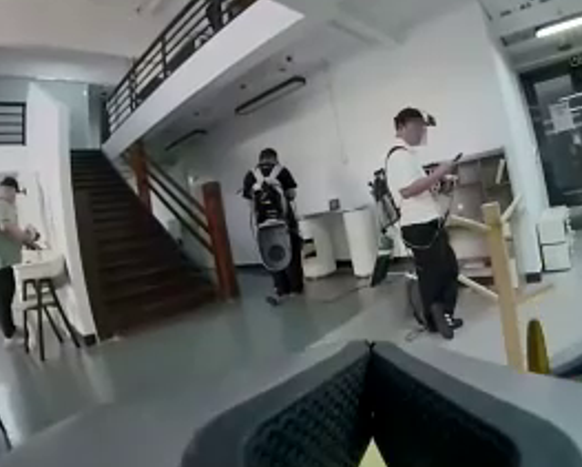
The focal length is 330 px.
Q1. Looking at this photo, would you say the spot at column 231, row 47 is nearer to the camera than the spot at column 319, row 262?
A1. Yes.

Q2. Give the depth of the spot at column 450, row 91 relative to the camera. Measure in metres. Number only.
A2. 2.80

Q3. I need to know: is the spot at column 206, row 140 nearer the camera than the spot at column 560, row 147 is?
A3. No.

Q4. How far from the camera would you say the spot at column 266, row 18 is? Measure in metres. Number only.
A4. 2.64

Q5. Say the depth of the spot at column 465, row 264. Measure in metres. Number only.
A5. 2.89

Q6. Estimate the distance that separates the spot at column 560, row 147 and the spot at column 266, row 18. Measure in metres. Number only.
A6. 4.69

